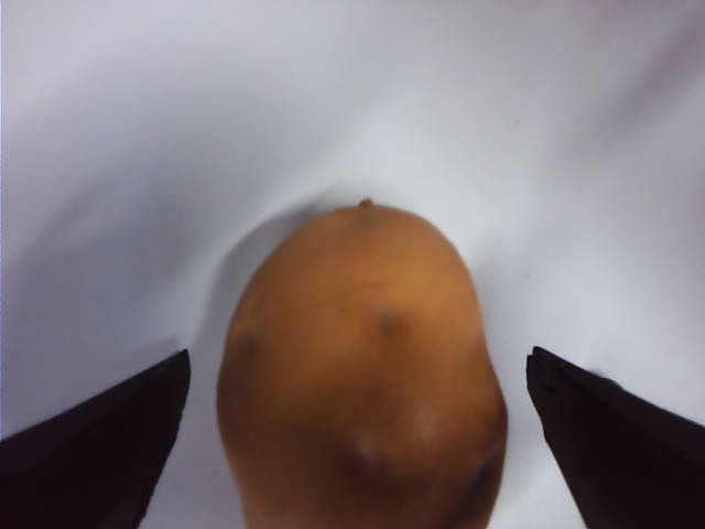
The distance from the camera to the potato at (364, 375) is 10.0 centimetres.
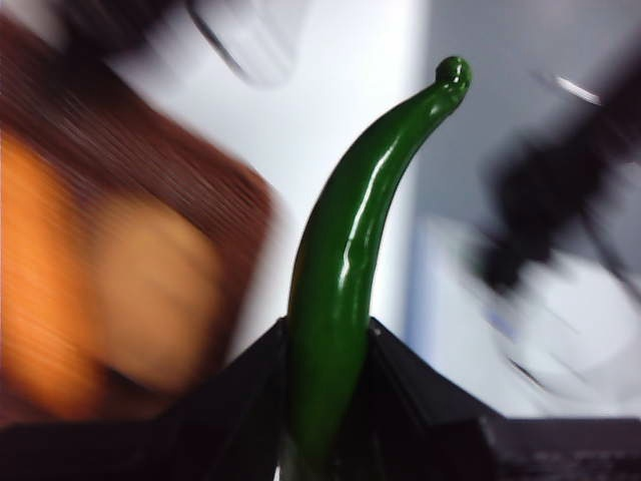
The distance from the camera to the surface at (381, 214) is 11.4 centimetres.
